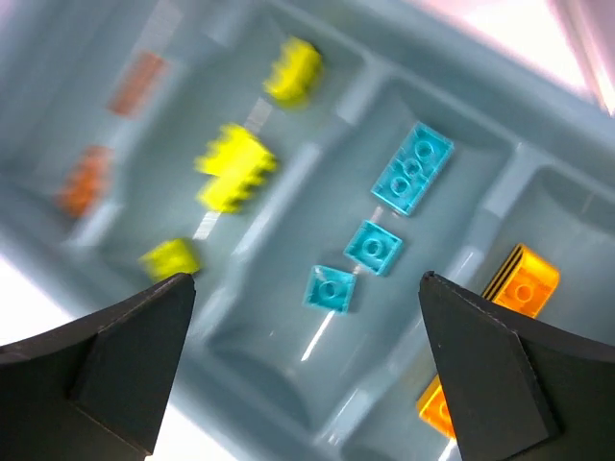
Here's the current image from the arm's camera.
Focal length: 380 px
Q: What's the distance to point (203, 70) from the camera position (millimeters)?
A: 283 mm
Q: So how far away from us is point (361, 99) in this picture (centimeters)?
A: 26.5 cm
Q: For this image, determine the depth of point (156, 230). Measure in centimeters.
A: 32.4 cm
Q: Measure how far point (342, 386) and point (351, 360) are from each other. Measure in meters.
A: 0.022 m
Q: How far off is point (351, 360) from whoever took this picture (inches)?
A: 11.9 in
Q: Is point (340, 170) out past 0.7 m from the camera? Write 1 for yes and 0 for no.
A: 0
